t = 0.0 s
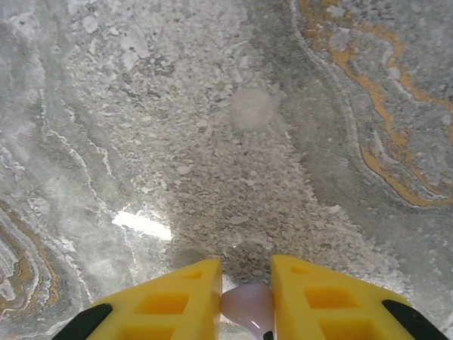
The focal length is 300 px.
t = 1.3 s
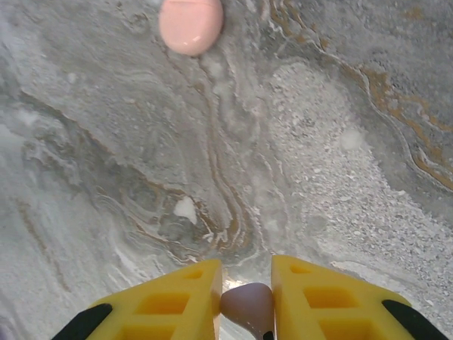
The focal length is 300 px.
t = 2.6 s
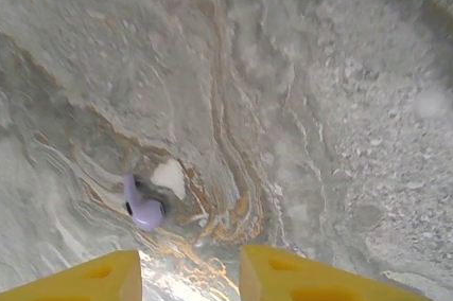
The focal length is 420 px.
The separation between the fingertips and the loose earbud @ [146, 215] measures 13cm.
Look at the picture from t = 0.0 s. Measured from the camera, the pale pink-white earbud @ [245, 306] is 9cm away.
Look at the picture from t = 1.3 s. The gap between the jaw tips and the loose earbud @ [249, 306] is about 1cm.
